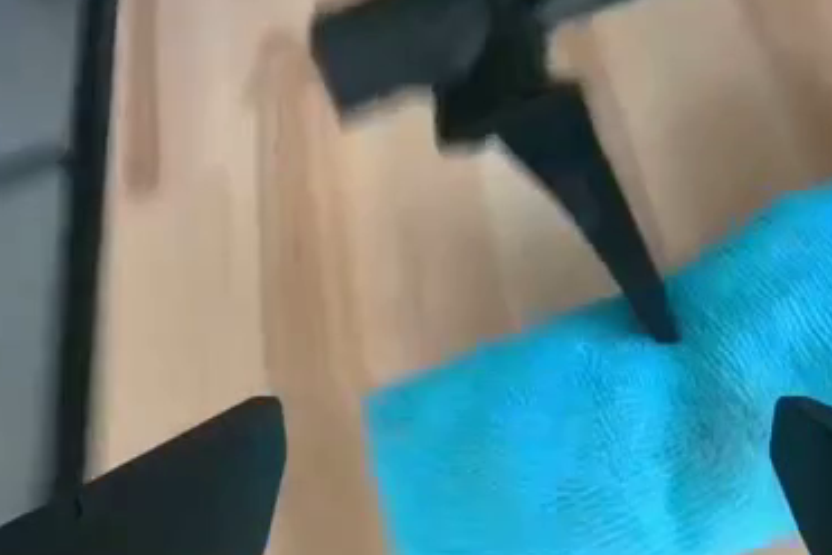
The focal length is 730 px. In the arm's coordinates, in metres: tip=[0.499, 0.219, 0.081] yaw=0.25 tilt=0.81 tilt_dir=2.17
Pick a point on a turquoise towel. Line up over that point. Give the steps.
Turquoise towel: pixel (571, 450)
Going straight down, the gripper lands at: (625, 490)
Offset right in the picture ≈ -0.011 m
Offset up in the picture ≈ 0.009 m
Picture right, in the arm's axes = (cos(yaw), sin(yaw)) = (cos(0.25), sin(0.25)) = (0.969, 0.247)
Picture up, in the arm's axes = (-sin(yaw), cos(yaw)) = (-0.247, 0.969)
Move = offset right * picture right + offset up * picture up = -0.011 * (0.969, 0.247) + 0.009 * (-0.247, 0.969) = (-0.013, 0.006) m
Target = tip + move = (0.499, 0.219) + (-0.013, 0.006) = (0.486, 0.225) m
Length of the move = sqrt((-0.013)^2 + 0.006^2) = 0.014 m
Lined up to begin with (within 0.02 m)? 0.014 < 0.02, so yes
